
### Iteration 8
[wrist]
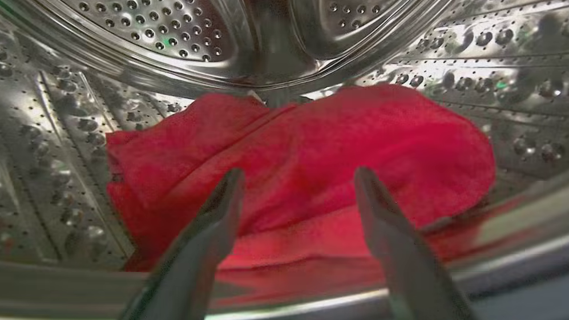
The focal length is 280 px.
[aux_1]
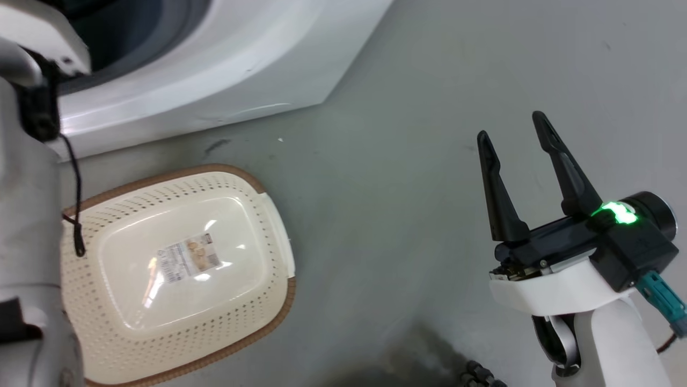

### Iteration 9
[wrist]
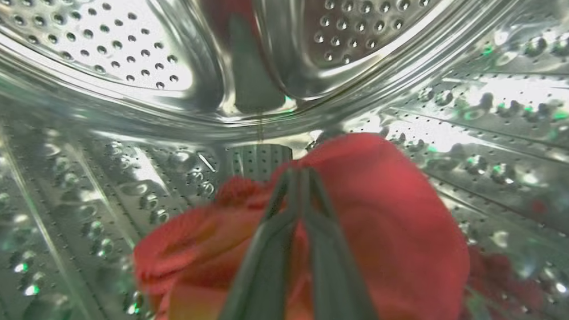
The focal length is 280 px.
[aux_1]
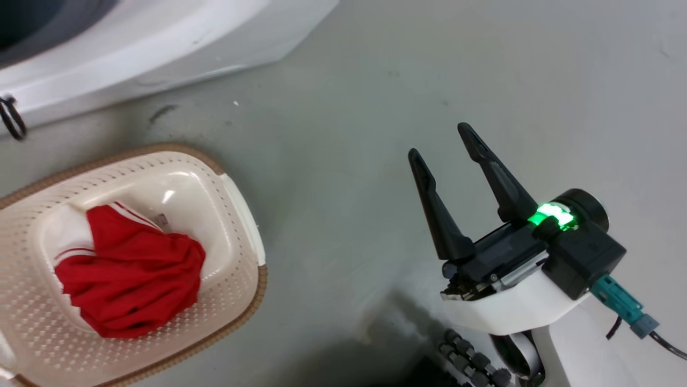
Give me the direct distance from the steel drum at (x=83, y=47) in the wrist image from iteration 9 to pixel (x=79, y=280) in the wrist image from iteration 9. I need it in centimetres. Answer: 18.2
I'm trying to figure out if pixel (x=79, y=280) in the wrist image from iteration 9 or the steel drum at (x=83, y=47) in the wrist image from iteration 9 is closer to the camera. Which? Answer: pixel (x=79, y=280) in the wrist image from iteration 9
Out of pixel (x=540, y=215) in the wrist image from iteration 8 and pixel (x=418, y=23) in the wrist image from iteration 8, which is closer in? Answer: pixel (x=540, y=215) in the wrist image from iteration 8
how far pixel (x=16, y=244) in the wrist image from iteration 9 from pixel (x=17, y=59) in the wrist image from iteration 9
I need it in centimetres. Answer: 15.0
